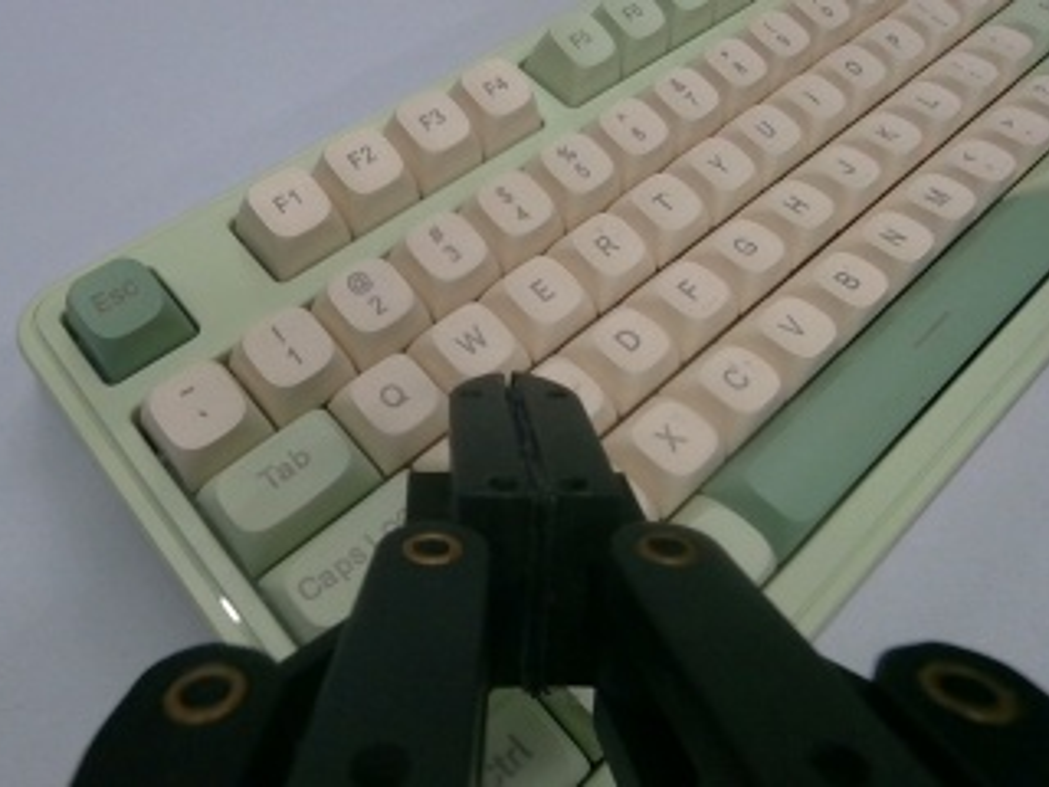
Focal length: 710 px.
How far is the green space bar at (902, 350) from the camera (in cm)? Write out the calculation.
Real span ≈ 1.7 cm
Endpoints: (873, 323), (940, 386)
Apparent span = √((940 − 873)² + (386 − 323)²) = 92 px
Depth = focal length × real span ÷ apparent span = 710 × 1.7 ÷ 92 = 13.1 cm
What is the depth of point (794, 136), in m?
0.17
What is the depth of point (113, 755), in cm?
5.2
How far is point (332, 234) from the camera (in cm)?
14.6
